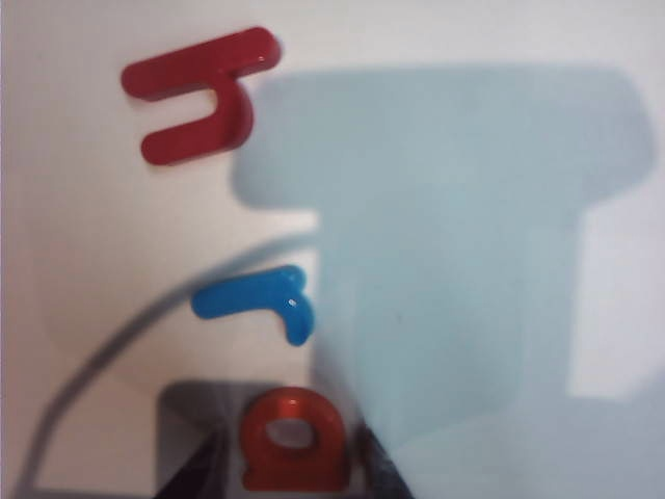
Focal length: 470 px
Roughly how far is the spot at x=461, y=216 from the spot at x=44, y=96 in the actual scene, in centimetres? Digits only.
9.1
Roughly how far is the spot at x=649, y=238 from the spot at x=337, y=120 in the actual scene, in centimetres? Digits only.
6.6
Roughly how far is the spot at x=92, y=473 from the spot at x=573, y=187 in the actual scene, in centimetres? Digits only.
12.2
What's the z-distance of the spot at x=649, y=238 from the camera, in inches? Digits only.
3.6
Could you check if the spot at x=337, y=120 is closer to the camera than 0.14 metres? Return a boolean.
True
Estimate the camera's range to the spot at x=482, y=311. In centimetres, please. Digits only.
9.7
